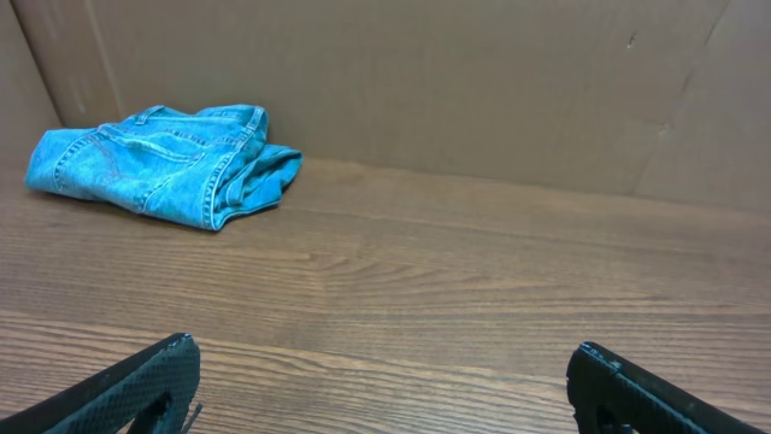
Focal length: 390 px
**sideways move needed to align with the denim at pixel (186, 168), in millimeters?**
left 229

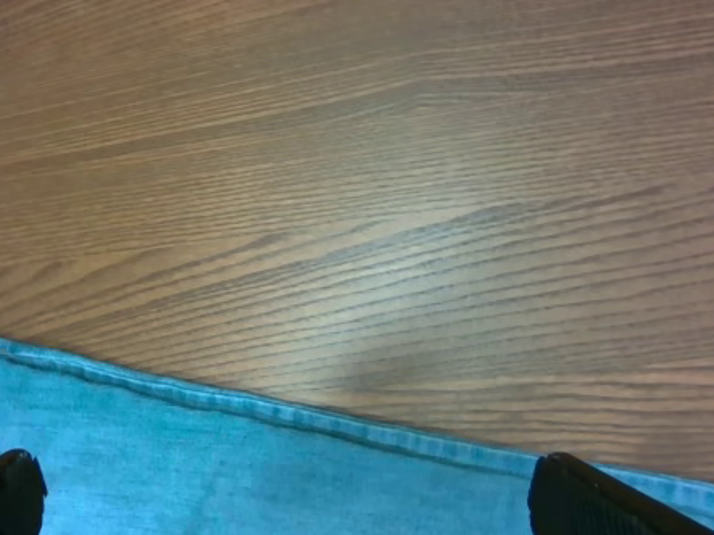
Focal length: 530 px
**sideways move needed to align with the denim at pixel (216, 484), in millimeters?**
left 52

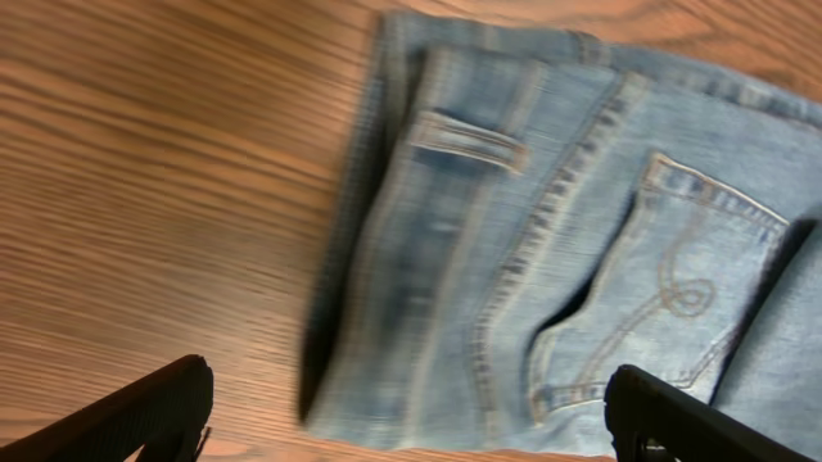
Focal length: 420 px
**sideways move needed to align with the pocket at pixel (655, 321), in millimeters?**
right 139

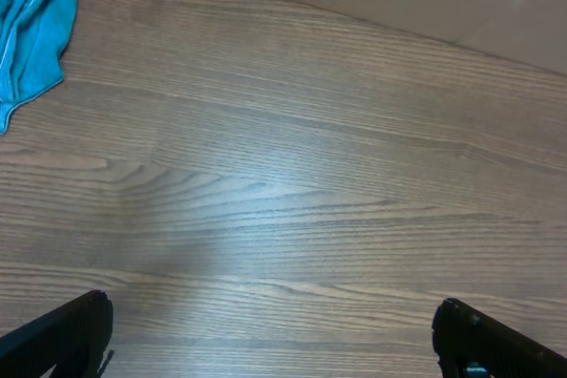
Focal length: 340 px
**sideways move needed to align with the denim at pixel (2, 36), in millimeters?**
left 274

